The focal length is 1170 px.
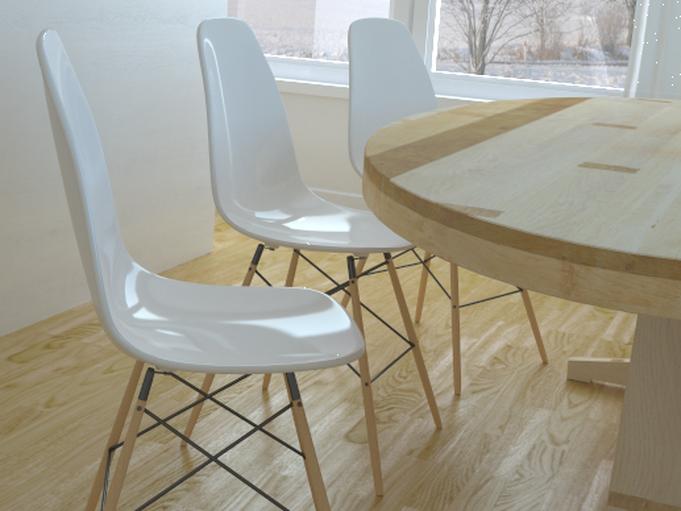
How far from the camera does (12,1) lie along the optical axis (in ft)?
9.52

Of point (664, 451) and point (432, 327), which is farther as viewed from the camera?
point (432, 327)

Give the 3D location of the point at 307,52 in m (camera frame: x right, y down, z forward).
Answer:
(-0.15, -0.90, 5.13)

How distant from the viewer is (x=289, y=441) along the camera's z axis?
2.60m

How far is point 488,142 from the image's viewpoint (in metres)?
2.09

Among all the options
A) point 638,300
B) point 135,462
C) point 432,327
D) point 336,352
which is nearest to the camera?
point 638,300

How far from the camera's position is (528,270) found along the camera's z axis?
1.37 meters

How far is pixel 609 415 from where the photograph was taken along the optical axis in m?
2.92

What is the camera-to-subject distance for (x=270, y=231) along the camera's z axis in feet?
8.21

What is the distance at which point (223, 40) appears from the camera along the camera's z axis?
2.52 meters

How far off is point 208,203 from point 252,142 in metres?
1.53

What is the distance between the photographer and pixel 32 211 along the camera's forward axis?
124 inches

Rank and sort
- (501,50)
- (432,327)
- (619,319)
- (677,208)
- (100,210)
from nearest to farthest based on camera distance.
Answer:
(677,208) → (100,210) → (432,327) → (619,319) → (501,50)

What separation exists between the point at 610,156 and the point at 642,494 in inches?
22.4

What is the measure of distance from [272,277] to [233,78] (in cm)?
144

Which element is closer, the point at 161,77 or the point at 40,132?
the point at 40,132

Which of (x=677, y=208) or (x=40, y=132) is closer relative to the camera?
(x=677, y=208)

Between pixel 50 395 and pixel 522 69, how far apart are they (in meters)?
2.73

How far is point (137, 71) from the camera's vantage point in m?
3.52

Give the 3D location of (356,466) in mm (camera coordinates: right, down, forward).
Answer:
(31, 432, 2502)

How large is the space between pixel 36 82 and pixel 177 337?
151cm

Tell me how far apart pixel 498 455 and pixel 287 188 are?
75 cm

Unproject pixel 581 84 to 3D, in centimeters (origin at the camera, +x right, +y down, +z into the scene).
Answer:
(98, -69, 472)
